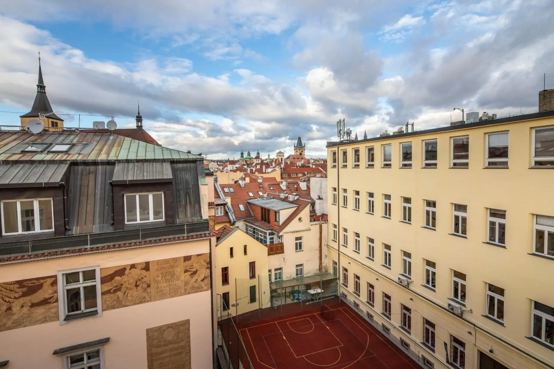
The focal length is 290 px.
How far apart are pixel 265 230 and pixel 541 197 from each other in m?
18.1

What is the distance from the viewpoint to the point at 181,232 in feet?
32.2

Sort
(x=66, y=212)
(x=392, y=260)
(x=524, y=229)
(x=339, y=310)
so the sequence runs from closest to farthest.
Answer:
(x=66, y=212), (x=524, y=229), (x=392, y=260), (x=339, y=310)

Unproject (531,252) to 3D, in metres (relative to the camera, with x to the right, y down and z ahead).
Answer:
(9.57, 2.57, 11.18)

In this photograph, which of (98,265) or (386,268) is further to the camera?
(386,268)

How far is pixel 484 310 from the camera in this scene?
43.0ft

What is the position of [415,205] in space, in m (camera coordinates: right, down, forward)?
(7.70, 1.15, 16.29)

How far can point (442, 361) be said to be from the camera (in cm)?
1538

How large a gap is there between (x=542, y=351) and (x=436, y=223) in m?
6.02

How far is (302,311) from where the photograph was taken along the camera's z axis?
23.0 m

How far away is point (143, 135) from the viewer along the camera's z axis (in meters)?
42.2

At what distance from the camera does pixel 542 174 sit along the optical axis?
10.6 meters

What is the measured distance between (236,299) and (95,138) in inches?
594

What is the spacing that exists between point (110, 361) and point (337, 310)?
17414 millimetres

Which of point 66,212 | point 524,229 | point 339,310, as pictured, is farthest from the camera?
point 339,310

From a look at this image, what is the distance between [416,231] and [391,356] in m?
7.73

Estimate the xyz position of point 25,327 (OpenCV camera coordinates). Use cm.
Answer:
(-728, 412, 824)

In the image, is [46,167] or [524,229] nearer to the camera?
[46,167]

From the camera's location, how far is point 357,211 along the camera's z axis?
21.5m

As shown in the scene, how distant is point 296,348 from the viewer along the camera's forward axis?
729 inches

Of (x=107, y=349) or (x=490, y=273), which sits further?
(x=490, y=273)

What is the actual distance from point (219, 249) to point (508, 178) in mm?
17043

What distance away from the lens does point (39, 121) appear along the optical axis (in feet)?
40.7
